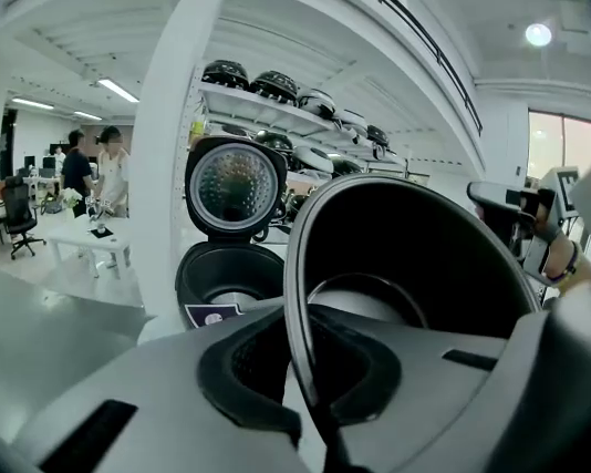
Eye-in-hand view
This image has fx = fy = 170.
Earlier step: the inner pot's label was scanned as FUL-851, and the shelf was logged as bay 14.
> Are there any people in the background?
Yes, there are.
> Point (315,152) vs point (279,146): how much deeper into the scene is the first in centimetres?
17.7
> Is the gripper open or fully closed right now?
It looks closed on the rim of the dark round pot.
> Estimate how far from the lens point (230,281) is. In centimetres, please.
43.7
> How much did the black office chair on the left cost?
The photo can't tell us what the chair cost.
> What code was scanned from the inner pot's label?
FUL-851
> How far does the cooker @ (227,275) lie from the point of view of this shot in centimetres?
42.9
